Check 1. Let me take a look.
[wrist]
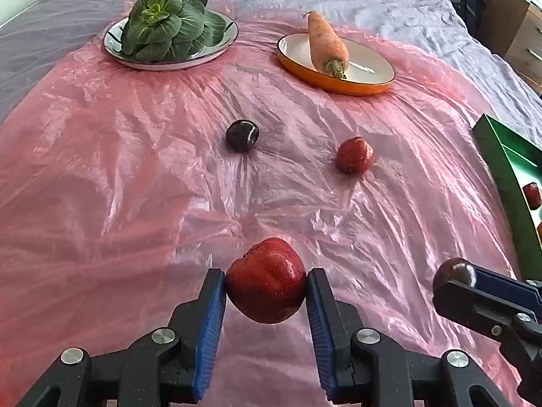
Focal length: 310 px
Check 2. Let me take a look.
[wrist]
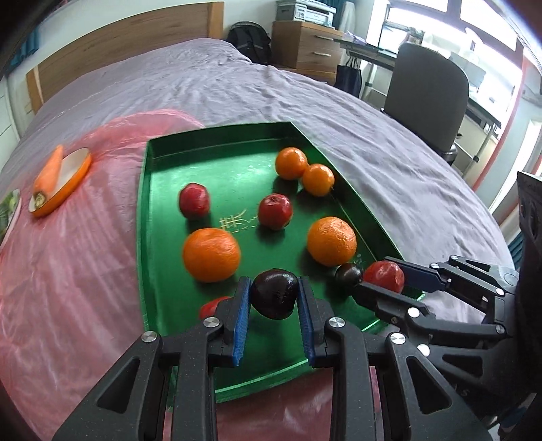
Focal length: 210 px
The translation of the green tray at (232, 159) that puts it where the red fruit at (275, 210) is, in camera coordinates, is 5.6 cm to the right, 7.6 cm down and 7.9 cm back.
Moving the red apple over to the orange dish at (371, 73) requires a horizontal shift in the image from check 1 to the right.
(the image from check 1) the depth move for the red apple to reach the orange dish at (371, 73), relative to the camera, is farther
